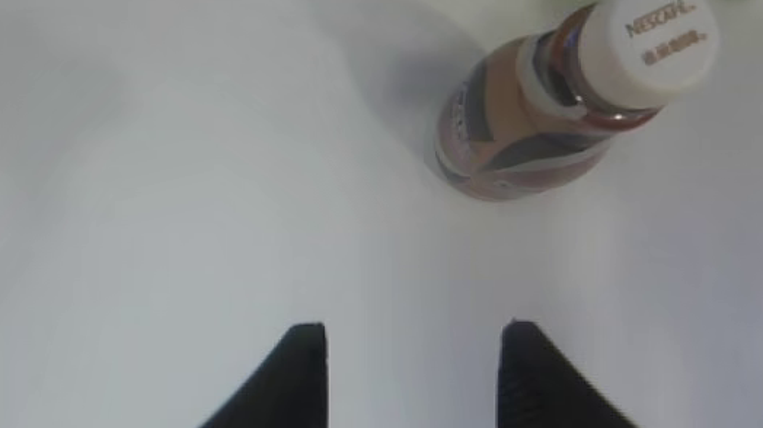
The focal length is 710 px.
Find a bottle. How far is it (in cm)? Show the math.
Pixel: (538, 114)
Edge pixels: (547, 33), (606, 150)
Apparent span = sqrt((606 - 547)^2 + (150 - 33)^2) = 131 px
Actual span ≈ 4.5 cm
Distance = focal length * actual span / apparent span = 710 * 4.5 / 131 = 24.4 cm
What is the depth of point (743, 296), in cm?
35.8
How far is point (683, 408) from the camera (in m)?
0.347
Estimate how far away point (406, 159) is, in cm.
33.9
